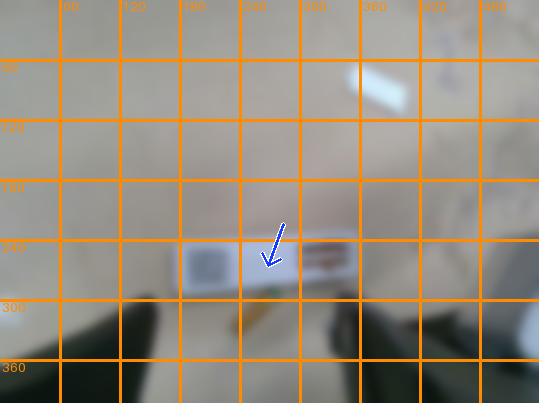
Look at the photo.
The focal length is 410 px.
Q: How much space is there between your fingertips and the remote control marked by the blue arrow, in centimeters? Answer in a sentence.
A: It's 15 cm.
